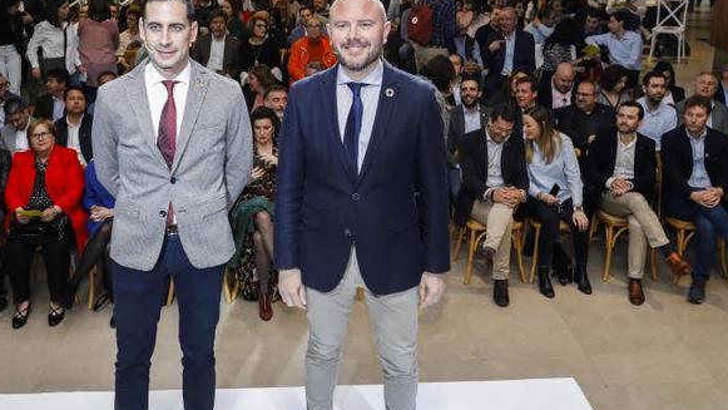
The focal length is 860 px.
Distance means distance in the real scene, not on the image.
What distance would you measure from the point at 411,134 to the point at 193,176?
63 cm

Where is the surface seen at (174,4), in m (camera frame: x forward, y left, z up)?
(2.31, 0.51, 0.54)

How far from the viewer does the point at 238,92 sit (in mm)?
2530

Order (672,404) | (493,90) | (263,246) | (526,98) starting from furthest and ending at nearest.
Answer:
(493,90) > (526,98) > (263,246) > (672,404)

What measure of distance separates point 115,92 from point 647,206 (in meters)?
3.65

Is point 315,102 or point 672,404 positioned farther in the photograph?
point 672,404

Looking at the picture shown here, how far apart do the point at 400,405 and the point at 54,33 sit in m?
6.72

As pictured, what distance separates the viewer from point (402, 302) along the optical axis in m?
2.50

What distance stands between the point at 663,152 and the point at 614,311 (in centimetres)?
108

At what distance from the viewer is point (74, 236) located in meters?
4.86

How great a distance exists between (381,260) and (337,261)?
0.13 m

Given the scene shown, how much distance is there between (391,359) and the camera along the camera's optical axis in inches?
101

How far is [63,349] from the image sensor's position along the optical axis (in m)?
4.45

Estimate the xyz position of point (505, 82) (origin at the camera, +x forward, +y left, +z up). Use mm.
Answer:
(6795, -1113, 966)

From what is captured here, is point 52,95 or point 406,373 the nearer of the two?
point 406,373

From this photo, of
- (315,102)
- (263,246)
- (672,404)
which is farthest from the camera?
(263,246)

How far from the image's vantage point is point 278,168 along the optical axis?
2485 millimetres

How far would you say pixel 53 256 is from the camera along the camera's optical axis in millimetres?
4755

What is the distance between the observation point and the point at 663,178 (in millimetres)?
5366

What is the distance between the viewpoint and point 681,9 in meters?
12.7

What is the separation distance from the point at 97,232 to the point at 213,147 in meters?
2.54

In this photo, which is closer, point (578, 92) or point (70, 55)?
point (578, 92)

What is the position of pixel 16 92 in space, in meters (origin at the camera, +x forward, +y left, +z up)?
(8.17, 3.29, 1.07)
